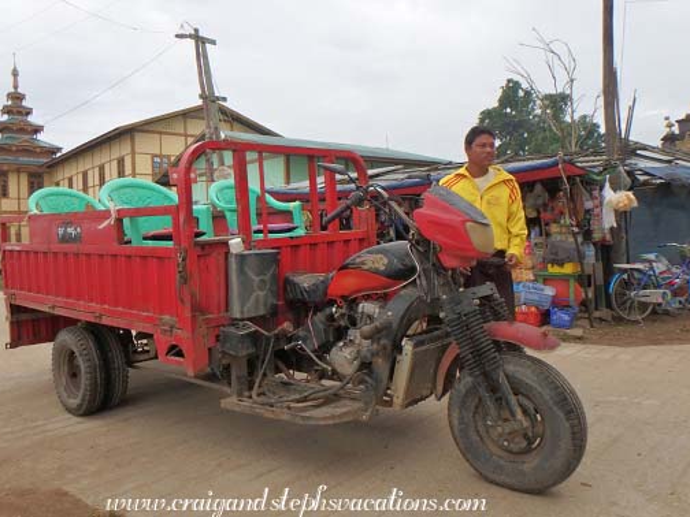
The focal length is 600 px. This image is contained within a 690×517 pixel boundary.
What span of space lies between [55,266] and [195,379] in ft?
5.54

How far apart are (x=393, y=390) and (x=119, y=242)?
2.13m

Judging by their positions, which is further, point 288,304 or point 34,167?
point 34,167

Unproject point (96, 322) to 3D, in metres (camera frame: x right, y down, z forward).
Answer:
(-1.78, 0.46, 4.20)

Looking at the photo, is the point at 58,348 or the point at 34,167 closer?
the point at 58,348

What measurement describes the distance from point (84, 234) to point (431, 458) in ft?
9.43

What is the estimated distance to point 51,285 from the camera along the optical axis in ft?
15.4

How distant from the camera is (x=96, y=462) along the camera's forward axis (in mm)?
3567

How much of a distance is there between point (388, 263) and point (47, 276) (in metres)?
3.01

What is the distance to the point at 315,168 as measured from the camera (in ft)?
14.2

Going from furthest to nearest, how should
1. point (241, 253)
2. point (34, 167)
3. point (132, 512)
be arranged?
point (34, 167), point (241, 253), point (132, 512)

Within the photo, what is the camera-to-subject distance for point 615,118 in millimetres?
9149

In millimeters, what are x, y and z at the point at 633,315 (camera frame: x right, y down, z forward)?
(3856, 763, 8351)

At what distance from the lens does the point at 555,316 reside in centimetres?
810

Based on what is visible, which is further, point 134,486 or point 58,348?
point 58,348

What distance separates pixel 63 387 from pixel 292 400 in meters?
2.31

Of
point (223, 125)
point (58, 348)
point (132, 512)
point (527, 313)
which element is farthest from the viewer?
point (223, 125)

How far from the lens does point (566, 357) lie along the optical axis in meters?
6.36

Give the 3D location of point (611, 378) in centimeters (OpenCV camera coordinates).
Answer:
(232, 105, 542)

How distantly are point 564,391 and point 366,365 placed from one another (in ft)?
3.35

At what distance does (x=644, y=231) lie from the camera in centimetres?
927

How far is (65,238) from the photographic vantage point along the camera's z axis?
178 inches

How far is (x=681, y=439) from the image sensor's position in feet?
12.5
